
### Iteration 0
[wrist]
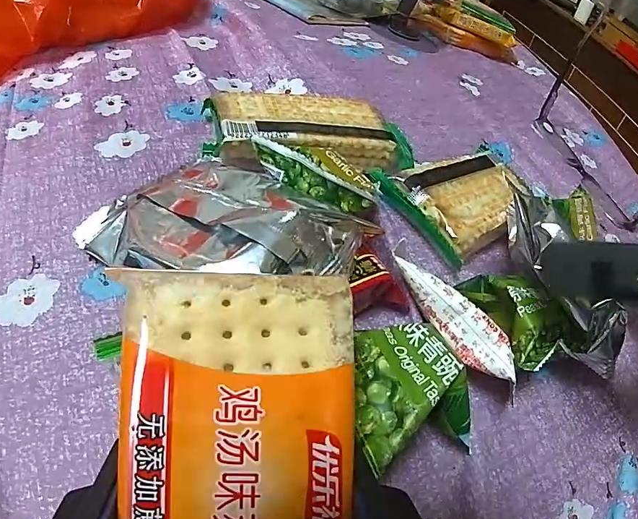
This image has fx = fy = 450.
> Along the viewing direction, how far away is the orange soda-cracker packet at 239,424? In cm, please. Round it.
9 cm

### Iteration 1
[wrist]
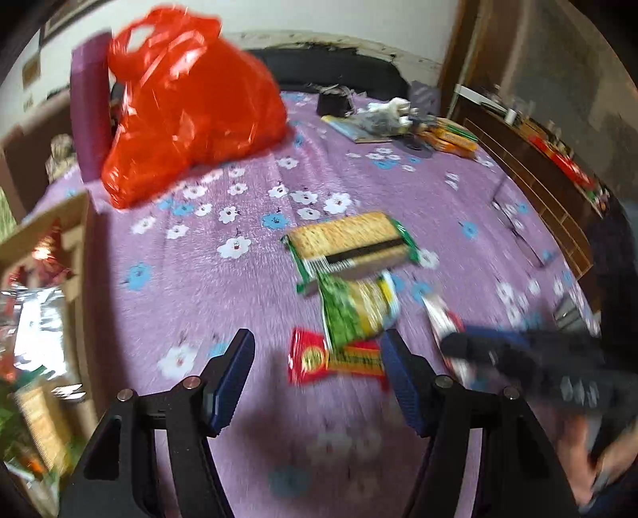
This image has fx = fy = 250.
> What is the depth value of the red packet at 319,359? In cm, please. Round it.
14 cm
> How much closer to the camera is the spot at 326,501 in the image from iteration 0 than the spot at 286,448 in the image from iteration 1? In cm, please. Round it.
2 cm
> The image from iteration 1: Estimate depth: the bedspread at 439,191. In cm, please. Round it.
29 cm
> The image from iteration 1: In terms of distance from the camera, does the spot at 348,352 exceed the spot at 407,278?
no
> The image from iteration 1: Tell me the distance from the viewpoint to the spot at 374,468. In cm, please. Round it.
11 cm
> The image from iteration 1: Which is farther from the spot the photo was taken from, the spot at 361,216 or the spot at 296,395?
the spot at 361,216
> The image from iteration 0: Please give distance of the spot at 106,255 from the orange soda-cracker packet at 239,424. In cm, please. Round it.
9 cm
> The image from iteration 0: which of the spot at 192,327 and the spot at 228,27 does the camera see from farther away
the spot at 228,27
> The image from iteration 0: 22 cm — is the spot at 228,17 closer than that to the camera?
no
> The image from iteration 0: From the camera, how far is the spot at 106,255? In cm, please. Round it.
15 cm
